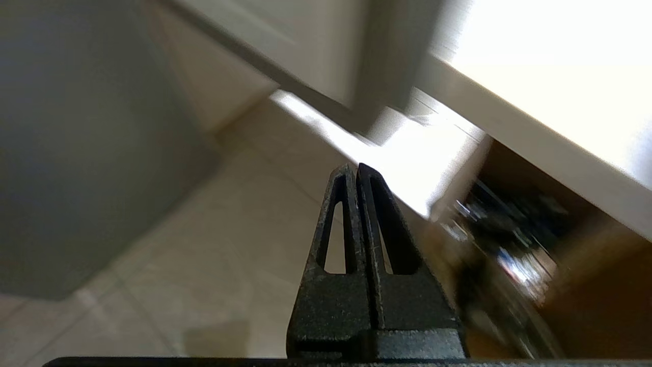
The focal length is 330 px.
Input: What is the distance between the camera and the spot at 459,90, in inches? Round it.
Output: 13
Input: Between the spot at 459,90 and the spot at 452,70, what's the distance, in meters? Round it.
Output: 0.02
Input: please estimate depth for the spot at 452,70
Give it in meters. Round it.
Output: 0.32
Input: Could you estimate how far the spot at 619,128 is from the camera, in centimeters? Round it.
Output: 28
